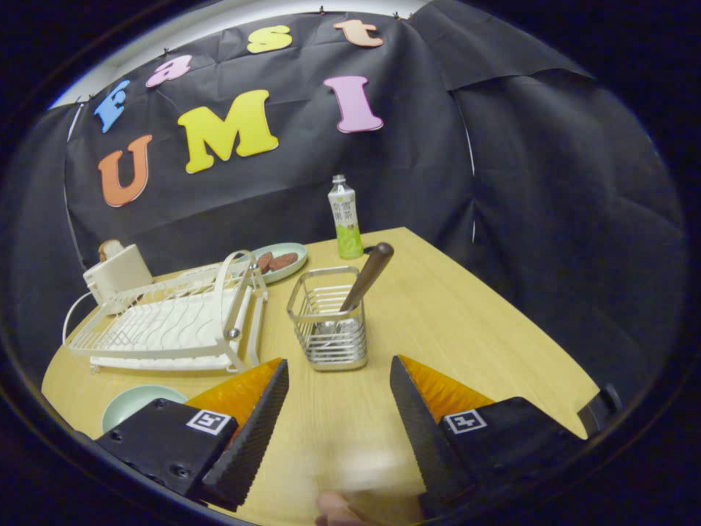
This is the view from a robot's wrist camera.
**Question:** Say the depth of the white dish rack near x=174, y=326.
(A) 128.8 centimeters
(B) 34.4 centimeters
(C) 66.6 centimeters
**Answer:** (B) 34.4 centimeters

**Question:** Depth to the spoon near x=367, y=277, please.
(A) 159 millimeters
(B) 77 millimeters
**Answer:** (A) 159 millimeters

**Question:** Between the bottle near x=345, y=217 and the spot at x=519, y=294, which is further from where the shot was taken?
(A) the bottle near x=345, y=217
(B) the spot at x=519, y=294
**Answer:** (B) the spot at x=519, y=294

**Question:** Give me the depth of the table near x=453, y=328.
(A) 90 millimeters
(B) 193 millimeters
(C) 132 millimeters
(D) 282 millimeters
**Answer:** (D) 282 millimeters

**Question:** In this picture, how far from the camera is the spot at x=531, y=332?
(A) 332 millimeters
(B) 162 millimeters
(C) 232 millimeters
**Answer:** (C) 232 millimeters

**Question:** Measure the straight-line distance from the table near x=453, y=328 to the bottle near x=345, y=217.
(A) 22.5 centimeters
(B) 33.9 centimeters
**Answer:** (B) 33.9 centimeters

